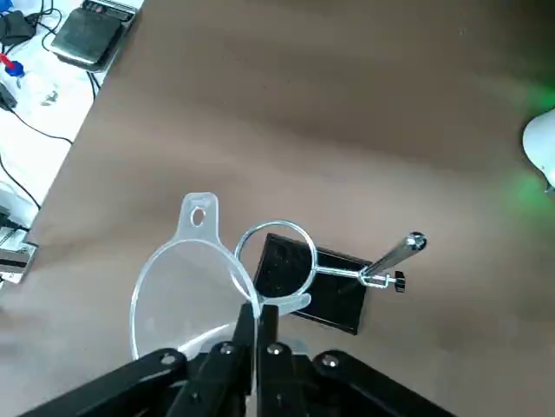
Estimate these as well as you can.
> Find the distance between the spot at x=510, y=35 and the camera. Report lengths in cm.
74.7
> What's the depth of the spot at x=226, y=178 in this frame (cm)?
70.8
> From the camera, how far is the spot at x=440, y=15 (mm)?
776
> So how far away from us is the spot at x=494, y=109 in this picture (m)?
0.702
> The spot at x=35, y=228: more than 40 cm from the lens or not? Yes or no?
yes
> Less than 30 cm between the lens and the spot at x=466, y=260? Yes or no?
no
